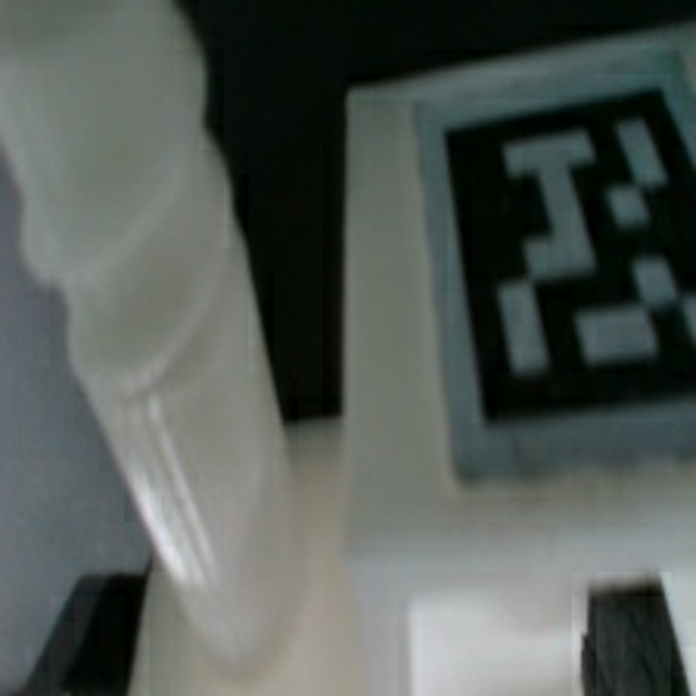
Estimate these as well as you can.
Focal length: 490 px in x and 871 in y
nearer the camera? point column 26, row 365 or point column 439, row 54 Point column 439, row 54.
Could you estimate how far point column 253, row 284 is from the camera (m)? Approximately 0.063 m.
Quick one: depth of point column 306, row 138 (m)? Approximately 0.054 m.
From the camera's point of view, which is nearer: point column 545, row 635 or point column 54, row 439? Point column 54, row 439.
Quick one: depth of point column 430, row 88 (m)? Approximately 0.051 m.
